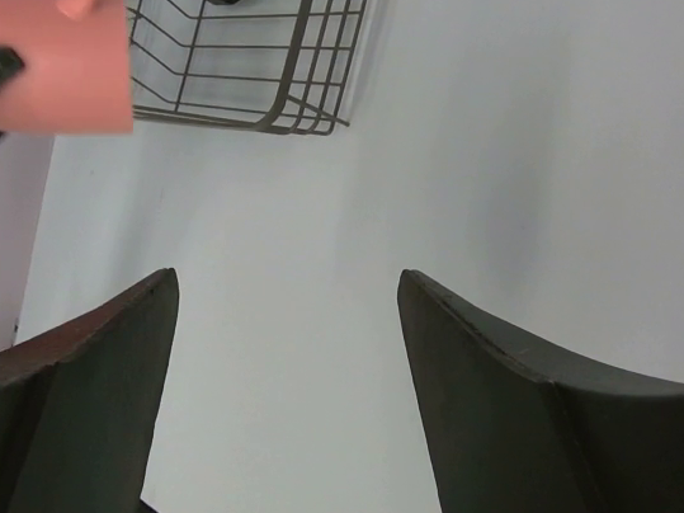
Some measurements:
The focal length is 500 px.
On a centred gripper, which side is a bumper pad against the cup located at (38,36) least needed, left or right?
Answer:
right
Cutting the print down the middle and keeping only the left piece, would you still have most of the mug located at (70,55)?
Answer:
yes
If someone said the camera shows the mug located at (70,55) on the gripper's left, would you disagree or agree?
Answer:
agree
